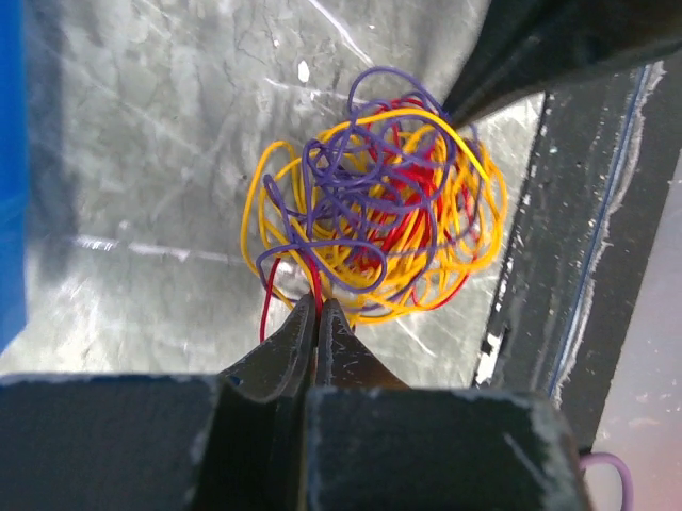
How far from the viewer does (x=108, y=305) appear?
0.167 metres

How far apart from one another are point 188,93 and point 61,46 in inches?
1.71

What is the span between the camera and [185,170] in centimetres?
16.8

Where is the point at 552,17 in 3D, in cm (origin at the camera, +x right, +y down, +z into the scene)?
(5.1, -5.8, 9.9)

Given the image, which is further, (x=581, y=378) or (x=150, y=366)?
(x=581, y=378)

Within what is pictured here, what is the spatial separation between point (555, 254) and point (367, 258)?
0.144 m

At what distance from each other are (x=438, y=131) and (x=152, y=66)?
11.3cm

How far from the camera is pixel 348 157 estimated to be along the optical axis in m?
0.179

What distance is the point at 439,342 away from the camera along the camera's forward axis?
0.232 m

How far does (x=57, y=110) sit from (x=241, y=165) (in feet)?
0.221

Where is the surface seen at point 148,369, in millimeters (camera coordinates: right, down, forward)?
(-82, 48, 178)

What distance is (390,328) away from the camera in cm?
21.9

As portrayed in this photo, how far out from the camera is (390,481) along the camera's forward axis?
29 millimetres

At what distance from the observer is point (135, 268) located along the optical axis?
0.168 m

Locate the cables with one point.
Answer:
(373, 208)

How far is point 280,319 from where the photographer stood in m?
0.195

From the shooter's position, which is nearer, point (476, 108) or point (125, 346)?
point (476, 108)

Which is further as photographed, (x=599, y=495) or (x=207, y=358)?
(x=599, y=495)
